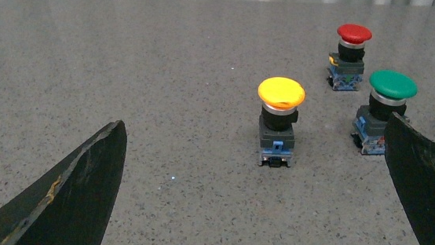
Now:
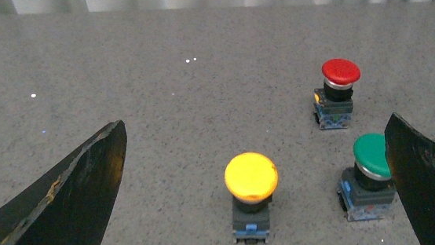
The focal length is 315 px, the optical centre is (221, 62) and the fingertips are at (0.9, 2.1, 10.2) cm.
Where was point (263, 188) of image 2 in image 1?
[292, 98]
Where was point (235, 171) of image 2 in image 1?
[266, 87]
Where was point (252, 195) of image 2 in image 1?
[283, 102]
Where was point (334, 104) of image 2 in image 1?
[347, 64]
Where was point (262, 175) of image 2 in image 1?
[291, 90]
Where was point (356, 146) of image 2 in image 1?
[371, 78]
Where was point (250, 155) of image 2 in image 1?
[280, 78]
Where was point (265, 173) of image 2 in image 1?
[294, 90]
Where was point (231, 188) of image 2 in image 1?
[263, 97]
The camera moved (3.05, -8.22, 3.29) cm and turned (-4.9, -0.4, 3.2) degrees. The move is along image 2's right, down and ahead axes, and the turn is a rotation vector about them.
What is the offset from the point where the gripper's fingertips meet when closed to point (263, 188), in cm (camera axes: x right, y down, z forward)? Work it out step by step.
In image 1: (292, 98)
Lens distortion: small
Without the rotation = (292, 98) rotated by (4.9, 0.4, -3.2) degrees = (295, 67)
Disparity in y = 67 - 188 = -121 px
Pixels from centre = 67 - 62 = 5 px
Depth = (focal length × move down - pixels from centre × move ahead) / disparity = (315 × (-8.22) - 5 × 3.29) / (-121) = (-2589.3 - 16.45) / (-121) = -2605.75 / (-121) = 21.5 cm
Right of the camera = (x - centre x) × depth / focal length = (263 - 221) × 21.5 / 315 = 2.9 cm
Down from the camera = (y - centre y) × depth / focal length = (188 - 62) × 21.5 / 315 = 8.6 cm
From the fingertips = (right, down, depth) - fingertips = (2.9, 8.6, 21.5) - (0.9, 2.1, 10.2) = (2.0, 6.5, 11.3) cm
Between the fingers? no
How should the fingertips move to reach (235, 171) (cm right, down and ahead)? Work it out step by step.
In image 1: (266, 87)
Lens distortion: small
Without the rotation = (266, 87) rotated by (4.9, 0.4, -3.2) degrees = (269, 57)
Disparity in y = 57 - 171 = -114 px
Pixels from centre = 57 - 62 = -5 px
Depth = (focal length × move down - pixels from centre × move ahead) / disparity = (315 × (-8.22) - (-5) × 3.29) / (-114) = (-2589.3 - (-16.45)) / (-114) = -2572.85 / (-114) = 22.6 cm
Right of the camera = (x - centre x) × depth / focal length = (235 - 221) × 22.6 / 315 = 1.0 cm
Down from the camera = (y - centre y) × depth / focal length = (171 - 62) × 22.6 / 315 = 7.8 cm
From the fingertips = (right, down, depth) - fingertips = (1.0, 7.8, 22.6) - (0.9, 2.1, 10.2) = (0.1, 5.7, 12.4) cm
Between the fingers? no
